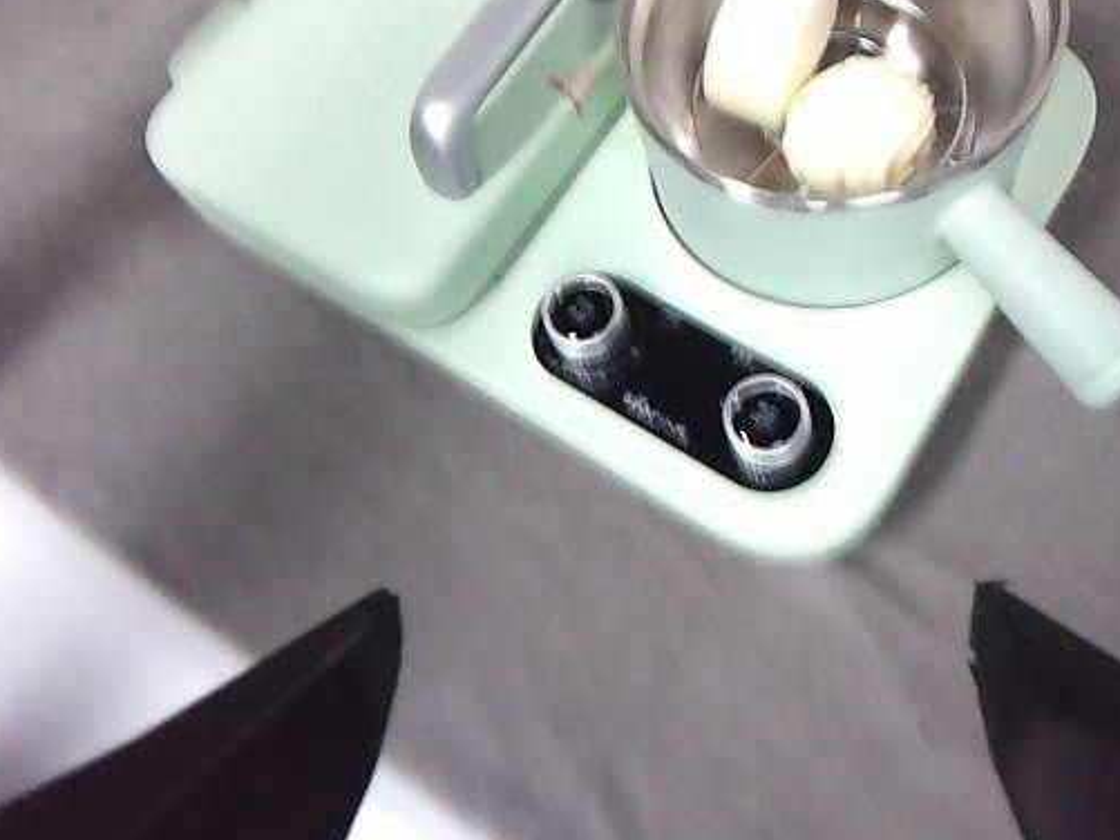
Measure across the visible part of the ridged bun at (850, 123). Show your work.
Physical span ≈ 5.3 cm
Endpoints: (785, 123), (933, 123)
Apparent span = 933 - 785 = 148 px
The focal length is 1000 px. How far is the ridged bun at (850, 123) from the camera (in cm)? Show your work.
Distance from the camera = focal length × physical span / apparent span = 1000 × 5.3 / 148 = 35.8 cm
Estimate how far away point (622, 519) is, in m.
0.444
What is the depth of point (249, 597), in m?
0.450
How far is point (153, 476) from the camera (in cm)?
47.4
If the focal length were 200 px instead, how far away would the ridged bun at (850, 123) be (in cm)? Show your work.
Distance from the camera = focal length × physical span / apparent span = 200 × 5.3 / 148 = 7.2 cm
